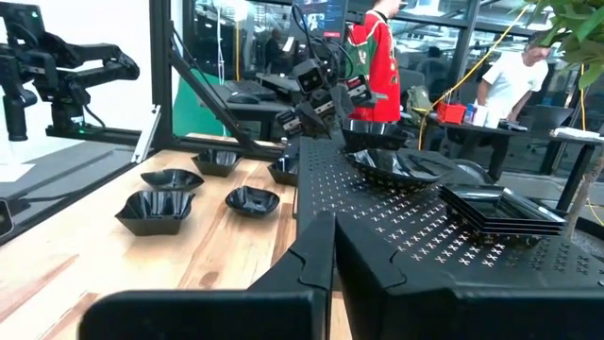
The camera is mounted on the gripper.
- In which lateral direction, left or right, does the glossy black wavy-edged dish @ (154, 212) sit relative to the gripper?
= left
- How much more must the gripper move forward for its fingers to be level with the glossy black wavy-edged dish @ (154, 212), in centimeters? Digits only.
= 30.4
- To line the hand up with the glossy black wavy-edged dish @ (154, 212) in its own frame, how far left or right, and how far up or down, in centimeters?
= left: 23.8; down: 15.9
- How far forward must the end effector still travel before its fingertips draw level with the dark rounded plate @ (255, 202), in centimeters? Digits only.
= 35.8
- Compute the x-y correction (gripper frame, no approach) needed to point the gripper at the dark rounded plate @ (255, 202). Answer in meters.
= left: 0.098; down: 0.170
